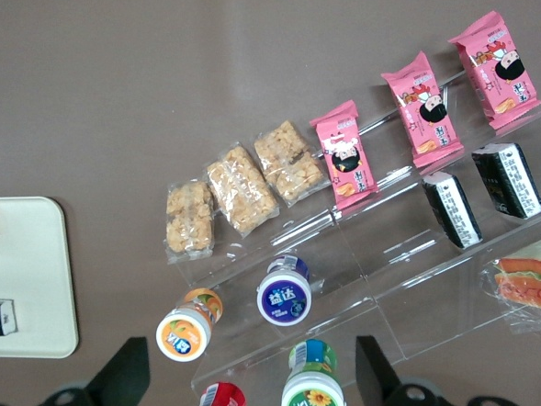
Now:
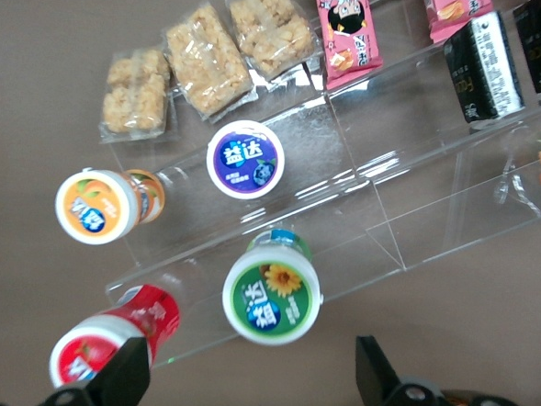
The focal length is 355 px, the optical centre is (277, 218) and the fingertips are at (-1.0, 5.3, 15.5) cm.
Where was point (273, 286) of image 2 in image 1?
[313, 403]
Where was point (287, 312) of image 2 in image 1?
out of view
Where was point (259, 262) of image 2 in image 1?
[303, 389]
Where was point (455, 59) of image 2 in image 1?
[430, 200]
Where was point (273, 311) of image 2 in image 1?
out of view
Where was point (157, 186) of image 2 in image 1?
[217, 300]
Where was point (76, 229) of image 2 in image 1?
[171, 352]
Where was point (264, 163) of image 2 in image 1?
[297, 302]
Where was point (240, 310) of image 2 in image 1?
out of view
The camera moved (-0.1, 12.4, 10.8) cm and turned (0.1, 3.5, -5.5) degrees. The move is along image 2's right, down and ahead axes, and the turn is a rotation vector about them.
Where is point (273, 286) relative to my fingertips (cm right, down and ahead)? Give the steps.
Same point in image 1: (313, 403)
Lens distortion: small
Corrected for the turn = (313, 403) rotated by (-0.1, -3.5, 5.5) degrees = (273, 405)
Disparity in y = 405 - 286 = 119 px
Pixels from centre = 405 - 218 = 187 px
Depth = (focal length × move down - pixels from centre × move ahead) / disparity = (355 × 12.4 - 187 × 10.8) / 119 = (4402 - 2019.6) / 119 = 2382.4 / 119 = 20.0 cm
Right of the camera = (x - centre x) × depth / focal length = (273 - 277) × 20.0 / 355 = -0.2 cm
Down from the camera = (y - centre y) × depth / focal length = (286 - 218) × 20.0 / 355 = 3.8 cm
From the fingertips = (right, down, depth) - fingertips = (-0.2, 3.8, 20.0) - (-1.0, 5.3, 15.5) = (0.8, -1.5, 4.5) cm
If I closed now, would that point be between the fingertips? no
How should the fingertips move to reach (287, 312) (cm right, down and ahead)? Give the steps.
Same point in image 1: out of view, so can't triangulate
Depth by eye ≈ 19.7 cm
Right of the camera = (x - centre x) × depth / focal length = (287 - 277) × 19.7 / 355 = 0.6 cm
Down from the camera = (y - centre y) × depth / focal length = (312 - 218) × 19.7 / 355 = 5.2 cm
From the fingertips = (right, down, depth) - fingertips = (0.6, 5.2, 19.7) - (-1.0, 5.3, 15.5) = (1.6, -0.1, 4.2) cm
If I closed now, would that point be between the fingertips? no
